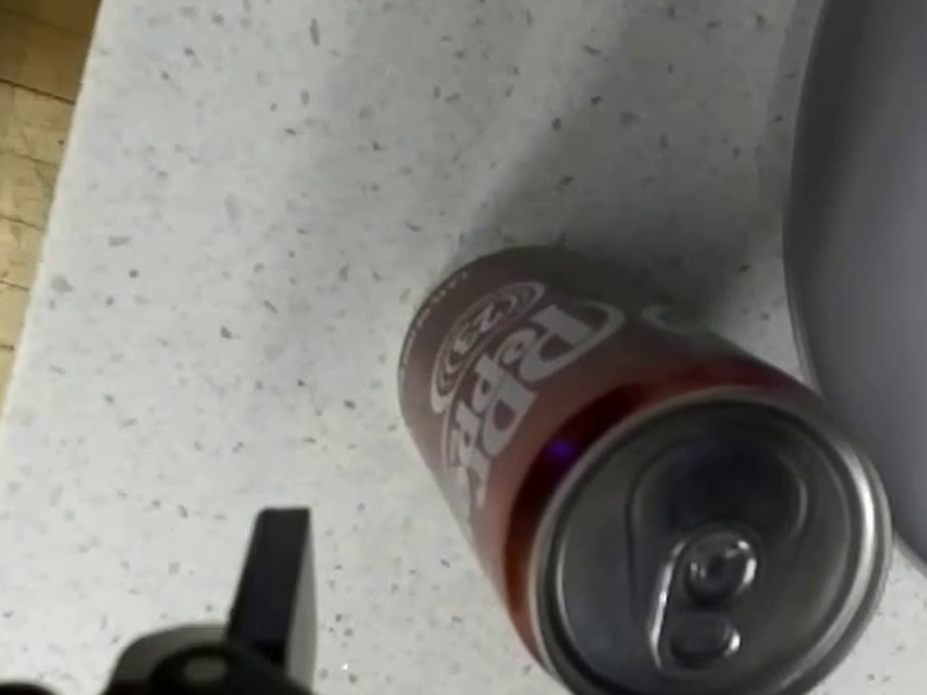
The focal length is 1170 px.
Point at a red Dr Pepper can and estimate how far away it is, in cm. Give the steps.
Location: (665, 495)
Edge pixels: (497, 588), (772, 368)
Span in pixels = sqrt((772 - 497)^2 + (588 - 368)^2) = 352 px
True span ≈ 4.9 cm
Depth = focal length * true span / span in pixels = 1170 * 4.9 / 352 = 16.3 cm
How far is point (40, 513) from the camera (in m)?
0.252
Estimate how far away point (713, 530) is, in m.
0.162
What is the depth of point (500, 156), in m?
0.246
